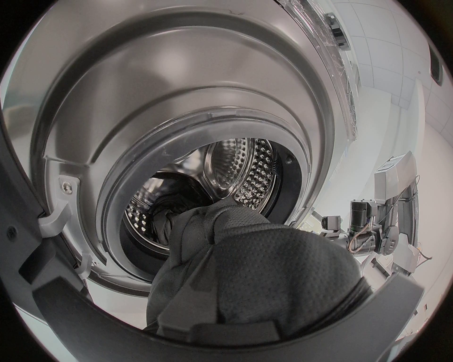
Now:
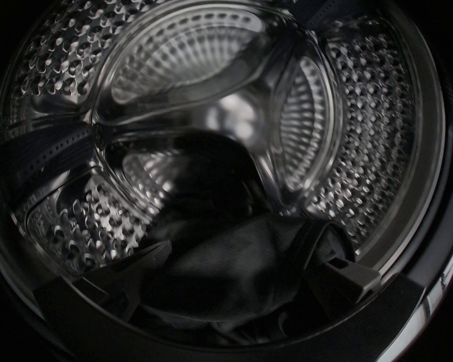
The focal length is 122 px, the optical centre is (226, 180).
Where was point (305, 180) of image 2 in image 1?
[232, 183]
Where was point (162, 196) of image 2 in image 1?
[153, 198]
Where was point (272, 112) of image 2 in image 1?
[208, 156]
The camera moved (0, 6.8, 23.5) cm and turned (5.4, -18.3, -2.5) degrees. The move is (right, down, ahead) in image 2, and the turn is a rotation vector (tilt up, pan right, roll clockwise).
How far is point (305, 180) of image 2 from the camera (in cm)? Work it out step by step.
In image 1: (232, 183)
Lens distortion: too large to triangulate
Estimated depth ≈ 26.9 cm
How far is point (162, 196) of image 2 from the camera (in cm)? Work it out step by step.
In image 1: (153, 198)
Lens distortion: too large to triangulate
Estimated depth ≈ 23.3 cm
